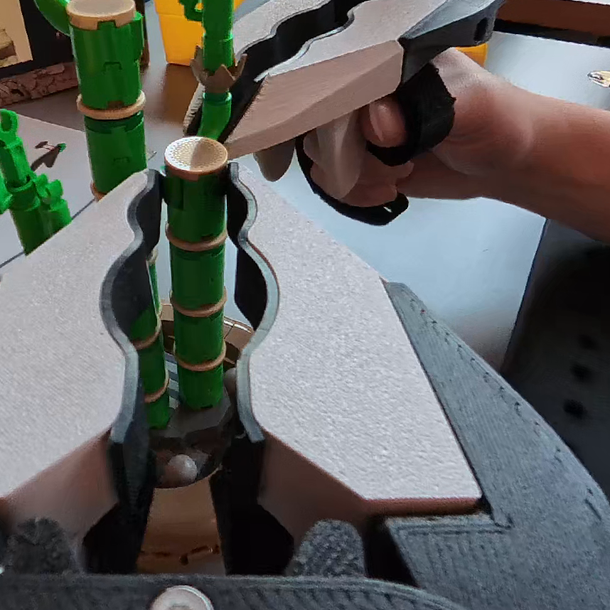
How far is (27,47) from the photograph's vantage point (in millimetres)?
424

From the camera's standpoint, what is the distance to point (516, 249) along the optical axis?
0.37m

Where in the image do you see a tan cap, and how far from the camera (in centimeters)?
(199, 157), 13.5 centimeters

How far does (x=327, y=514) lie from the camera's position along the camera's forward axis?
0.07m

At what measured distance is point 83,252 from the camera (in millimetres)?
96

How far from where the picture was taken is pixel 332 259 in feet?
0.34

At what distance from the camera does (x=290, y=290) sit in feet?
0.31

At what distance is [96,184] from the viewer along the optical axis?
0.479ft

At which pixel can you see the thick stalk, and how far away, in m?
(111, 103), 0.128 m

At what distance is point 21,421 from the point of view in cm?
7.0
